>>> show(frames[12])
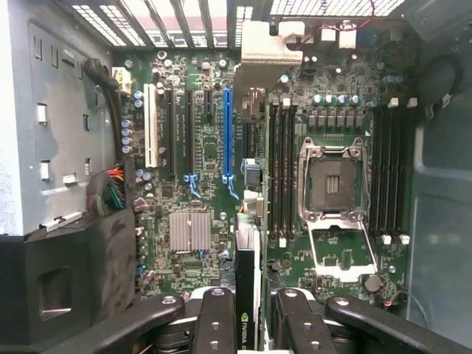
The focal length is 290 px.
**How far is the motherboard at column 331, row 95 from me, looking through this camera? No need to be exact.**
About 31 centimeters.

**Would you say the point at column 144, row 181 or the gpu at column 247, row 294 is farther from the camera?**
The point at column 144, row 181.

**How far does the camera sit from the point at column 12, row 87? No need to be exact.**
About 17 centimeters.

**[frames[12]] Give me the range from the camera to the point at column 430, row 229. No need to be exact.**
About 30 centimeters.

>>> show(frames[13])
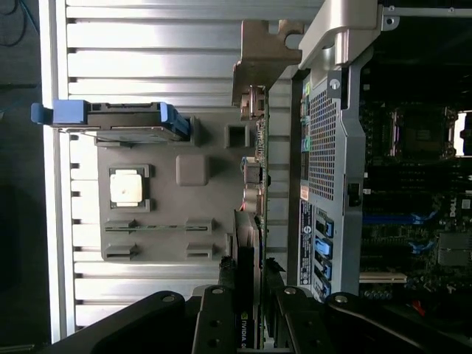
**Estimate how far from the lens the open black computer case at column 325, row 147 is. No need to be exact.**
About 30 centimeters.

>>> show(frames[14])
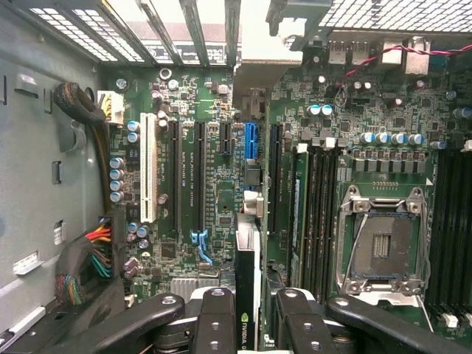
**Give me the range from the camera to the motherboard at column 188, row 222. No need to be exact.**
About 24 centimeters.

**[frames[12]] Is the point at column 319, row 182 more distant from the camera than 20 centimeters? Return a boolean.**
True

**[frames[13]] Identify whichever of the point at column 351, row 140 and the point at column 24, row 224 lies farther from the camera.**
The point at column 24, row 224.

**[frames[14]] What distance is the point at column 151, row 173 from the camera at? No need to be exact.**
About 23 centimeters.

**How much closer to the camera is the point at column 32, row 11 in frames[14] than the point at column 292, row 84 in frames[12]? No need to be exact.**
17 centimeters.

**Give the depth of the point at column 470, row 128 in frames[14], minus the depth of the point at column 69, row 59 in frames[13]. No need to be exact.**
-16 centimeters.

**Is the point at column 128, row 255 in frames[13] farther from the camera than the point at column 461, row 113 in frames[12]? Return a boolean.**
True

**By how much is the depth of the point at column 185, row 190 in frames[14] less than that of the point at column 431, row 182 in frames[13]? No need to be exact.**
15 centimeters.

